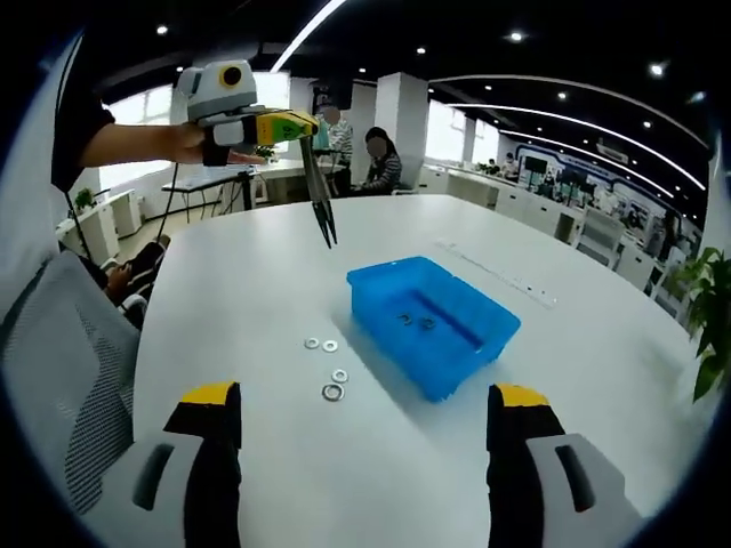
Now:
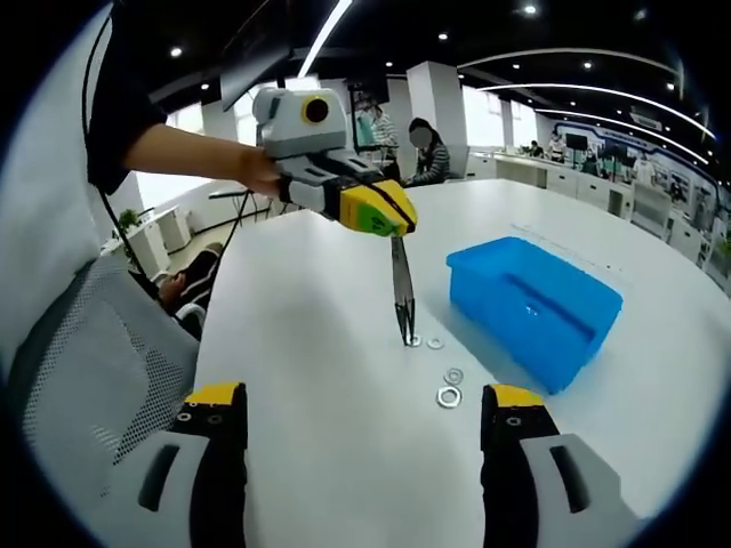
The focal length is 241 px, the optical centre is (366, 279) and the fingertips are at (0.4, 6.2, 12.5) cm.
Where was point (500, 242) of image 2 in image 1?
[407, 261]
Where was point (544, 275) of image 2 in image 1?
[445, 294]
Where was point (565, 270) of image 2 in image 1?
[465, 291]
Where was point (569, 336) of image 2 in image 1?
[460, 350]
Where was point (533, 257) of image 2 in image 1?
[437, 277]
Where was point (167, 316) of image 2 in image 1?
[114, 307]
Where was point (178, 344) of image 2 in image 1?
[123, 333]
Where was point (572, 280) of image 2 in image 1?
[471, 300]
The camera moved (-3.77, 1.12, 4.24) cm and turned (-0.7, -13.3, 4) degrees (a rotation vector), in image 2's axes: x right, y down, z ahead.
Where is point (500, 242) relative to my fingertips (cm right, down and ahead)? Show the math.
In image 1: (407, 261)
Lens distortion: too large to triangulate
Depth ≈ 25.6 cm
Right of the camera ≈ 16.1 cm
Down from the camera ≈ -4.4 cm
From the fingertips = (right, down, depth) - fingertips = (16.1, -4.4, 25.6) - (0.4, 6.2, 12.5) = (15.7, -10.6, 13.1) cm
Would the fingertips close on that exact spot? no
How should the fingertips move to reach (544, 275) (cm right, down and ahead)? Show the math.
In image 1: (445, 294)
Lens distortion: too large to triangulate
Depth ≈ 22.6 cm
Right of the camera ≈ 20.7 cm
Down from the camera ≈ -0.4 cm
From the fingertips = (right, down, depth) - fingertips = (20.7, -0.4, 22.6) - (0.4, 6.2, 12.5) = (20.3, -6.6, 10.1) cm
Would the fingertips close on that exact spot? no
